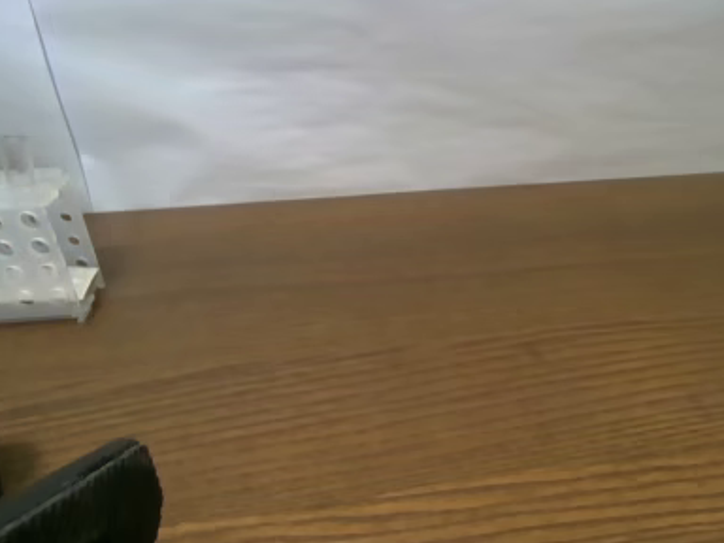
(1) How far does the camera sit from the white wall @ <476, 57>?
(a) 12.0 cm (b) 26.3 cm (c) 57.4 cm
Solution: c
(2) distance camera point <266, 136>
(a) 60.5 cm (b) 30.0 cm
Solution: a
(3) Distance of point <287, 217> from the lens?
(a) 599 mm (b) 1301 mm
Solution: a
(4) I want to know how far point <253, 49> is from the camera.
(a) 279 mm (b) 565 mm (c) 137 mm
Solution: b
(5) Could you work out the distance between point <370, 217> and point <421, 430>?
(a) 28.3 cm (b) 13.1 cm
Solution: a
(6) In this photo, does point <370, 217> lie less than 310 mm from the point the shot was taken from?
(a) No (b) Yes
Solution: a
